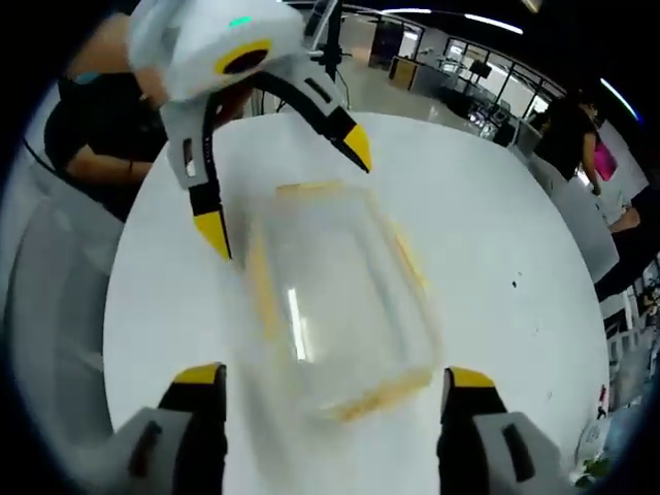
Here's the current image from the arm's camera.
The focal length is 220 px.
The range from the camera to the surface at <223, 265> is 21.5 cm.
From the lens, the surface at <449, 317> is about 21.2 cm away.
The nearer to the camera, of the surface at <273, 420> and the surface at <179, 203>, is the surface at <273, 420>.
The direct distance between the surface at <449, 317> and the surface at <273, 420> works out to 20.8 cm.
From where the picture was taken, the surface at <489, 130> is about 247.9 cm away.
